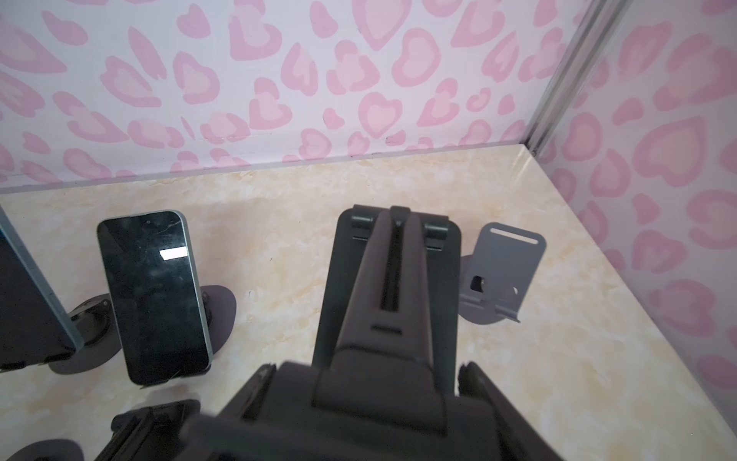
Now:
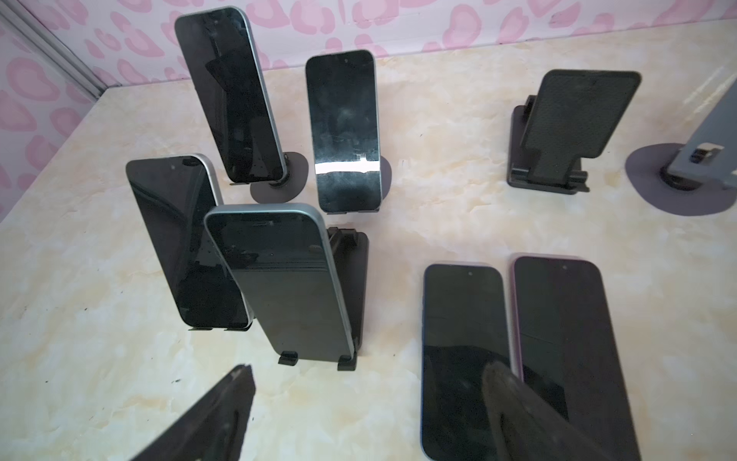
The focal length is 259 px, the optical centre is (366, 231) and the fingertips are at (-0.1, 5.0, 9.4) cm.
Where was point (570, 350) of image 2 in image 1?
out of view
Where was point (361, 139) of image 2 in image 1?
[175, 299]
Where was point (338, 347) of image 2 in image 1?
out of view
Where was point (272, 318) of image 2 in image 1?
out of view
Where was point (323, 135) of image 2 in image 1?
[126, 301]
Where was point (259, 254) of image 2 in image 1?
out of view
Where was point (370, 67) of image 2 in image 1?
[177, 226]
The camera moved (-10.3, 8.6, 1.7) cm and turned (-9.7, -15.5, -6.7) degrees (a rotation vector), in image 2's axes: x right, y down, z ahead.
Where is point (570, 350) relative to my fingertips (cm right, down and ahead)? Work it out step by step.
Match in image 1: out of view, so can't triangulate
Estimated depth ≈ 20.8 cm
Right of the camera ≈ 16.5 cm
Down from the camera ≈ 9.0 cm
From the fingertips = (right, down, depth) - fingertips = (16.5, 9.0, 20.8) - (-0.1, 5.0, 9.4) = (16.6, 4.0, 11.4) cm
Is that point where the fingertips would close? no
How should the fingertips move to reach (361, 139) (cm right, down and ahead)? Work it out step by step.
Match in image 1: (175, 299)
Lens distortion: small
Corrected for the turn = (175, 299) rotated by (9.7, 15.5, 6.7) degrees = (267, 232)
Parallax in x = 267 - 361 = -94 px
Pixels from centre = 267 - 366 = -99 px
Depth = (focal length · move right - pixels from centre · move ahead) / parallax = (259 · (-10.3) - (-99) · 1.7) / (-94) = (-2667.7 - (-168.3)) / (-94) = -2499.4 / (-94) = 26.6 cm
Right of the camera ≈ -0.6 cm
Down from the camera ≈ -8.8 cm
From the fingertips = (right, down, depth) - fingertips = (-0.6, -8.8, 26.6) - (-0.1, 5.0, 9.4) = (-0.5, -13.8, 17.2) cm
Is that point where the fingertips would close? no
